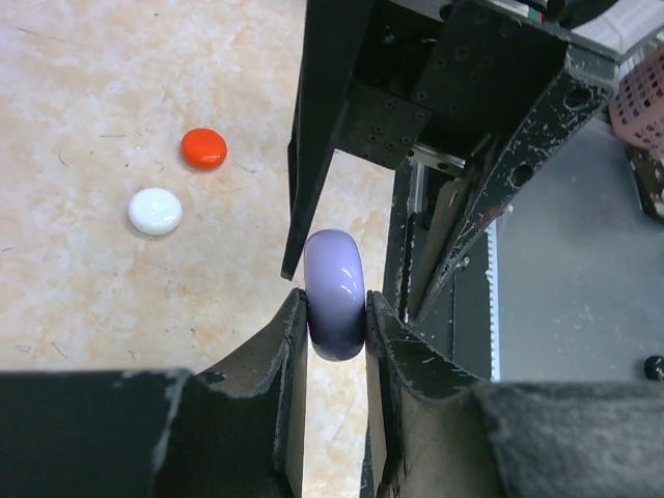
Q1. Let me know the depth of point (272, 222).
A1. 45.6 cm

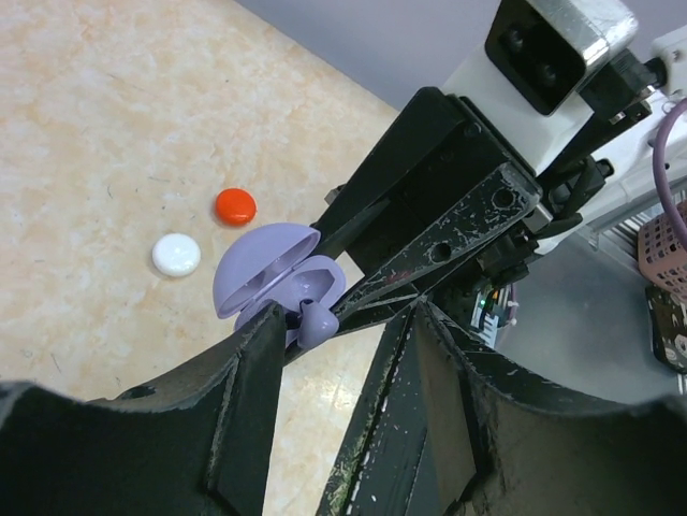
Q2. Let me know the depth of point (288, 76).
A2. 66.3 cm

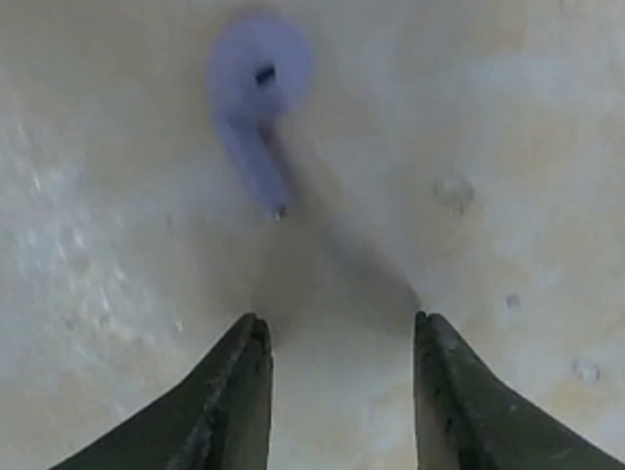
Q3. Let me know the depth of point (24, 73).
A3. 13.0 cm

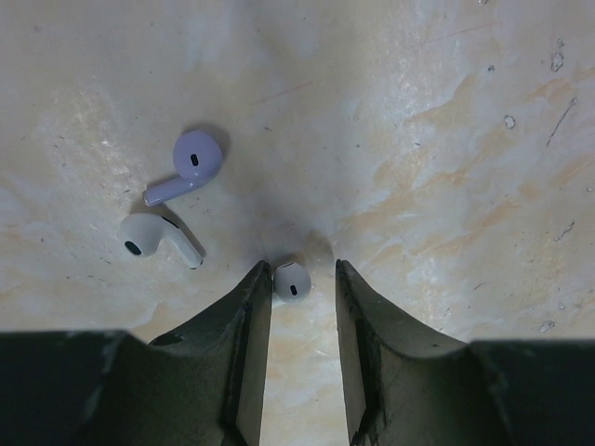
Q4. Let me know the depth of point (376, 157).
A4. 13.5 cm

